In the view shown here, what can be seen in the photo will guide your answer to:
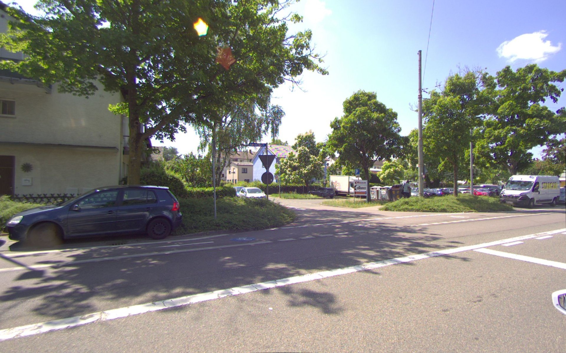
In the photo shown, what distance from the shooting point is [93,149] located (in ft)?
51.6

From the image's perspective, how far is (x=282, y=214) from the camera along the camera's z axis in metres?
12.1

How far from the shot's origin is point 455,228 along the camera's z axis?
31.2 feet

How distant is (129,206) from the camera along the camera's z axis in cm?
803

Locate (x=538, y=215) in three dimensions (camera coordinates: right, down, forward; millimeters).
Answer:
(12125, 1689, 13909)

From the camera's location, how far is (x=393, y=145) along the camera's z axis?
28069 millimetres

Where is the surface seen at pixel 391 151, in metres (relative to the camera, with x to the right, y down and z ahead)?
(10.28, -2.51, 28.19)

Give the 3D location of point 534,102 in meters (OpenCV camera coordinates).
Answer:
(22.84, -6.69, 26.55)

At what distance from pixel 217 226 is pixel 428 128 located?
17005 mm

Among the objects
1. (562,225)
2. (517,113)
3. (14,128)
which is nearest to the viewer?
(562,225)

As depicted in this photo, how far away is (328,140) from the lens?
25748 mm

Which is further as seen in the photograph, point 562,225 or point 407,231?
point 562,225

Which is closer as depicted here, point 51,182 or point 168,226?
point 168,226

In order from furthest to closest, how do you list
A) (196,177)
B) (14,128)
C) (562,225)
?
(196,177) > (14,128) > (562,225)

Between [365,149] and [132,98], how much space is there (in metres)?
23.8

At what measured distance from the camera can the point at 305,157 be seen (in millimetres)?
41439

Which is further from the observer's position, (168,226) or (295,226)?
(295,226)

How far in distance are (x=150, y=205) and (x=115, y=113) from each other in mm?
10545

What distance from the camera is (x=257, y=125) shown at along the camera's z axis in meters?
19.7

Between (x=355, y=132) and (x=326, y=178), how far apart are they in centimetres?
3307

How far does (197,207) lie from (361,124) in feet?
58.7

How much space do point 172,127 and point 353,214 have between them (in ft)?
31.5

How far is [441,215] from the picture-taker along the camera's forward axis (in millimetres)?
13891
